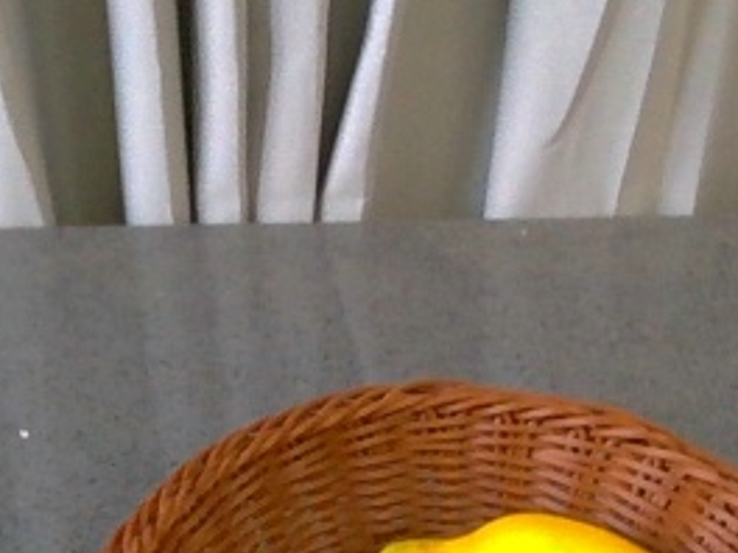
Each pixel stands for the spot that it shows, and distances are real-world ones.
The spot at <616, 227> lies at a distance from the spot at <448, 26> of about 16.3 cm.
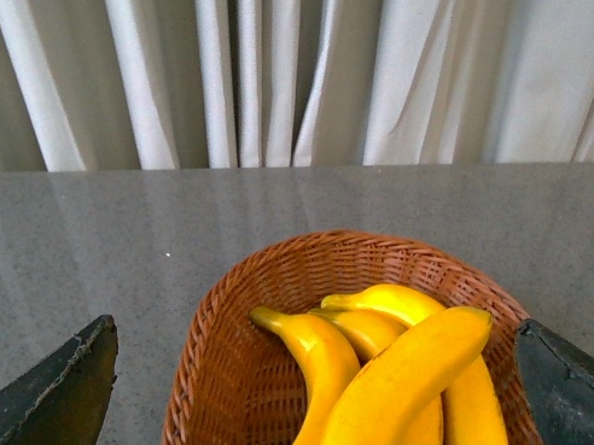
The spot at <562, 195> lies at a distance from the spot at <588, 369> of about 62.5 cm.
